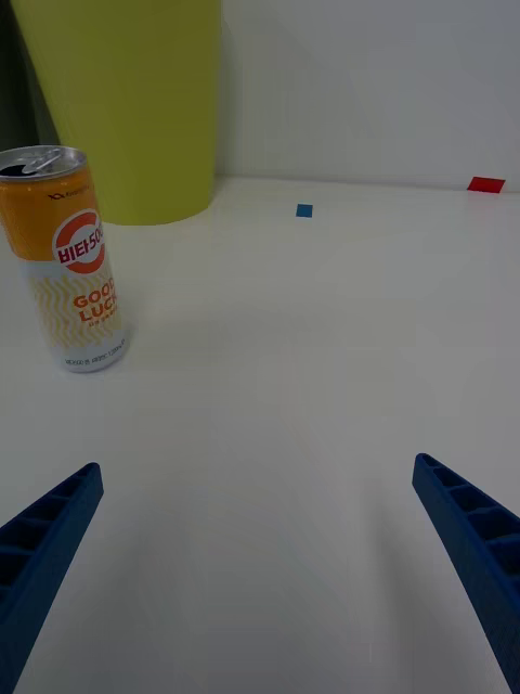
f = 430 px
**Question:** What depth would a depth sensor at the camera report for the small slim orange metal can located at column 75, row 259?
1: 234 mm 2: 147 mm
**Answer:** 1

**Question:** What depth would a depth sensor at the camera report for the spot at pixel column 216, row 35?
1: 856 mm 2: 399 mm 3: 186 mm 4: 87 mm
**Answer:** 2

**Question:** What depth would a depth sensor at the camera report for the spot at pixel column 189, row 586?
1: 122 mm 2: 287 mm 3: 187 mm 4: 440 mm
**Answer:** 3

**Question:** What depth would a depth sensor at the camera report for the spot at pixel column 156, row 303?
1: 354 mm 2: 731 mm
**Answer:** 1

**Question:** What depth would a depth sensor at the camera report for the spot at pixel column 295, row 207?
1: 276 mm 2: 959 mm 3: 515 mm 4: 1785 mm
**Answer:** 3

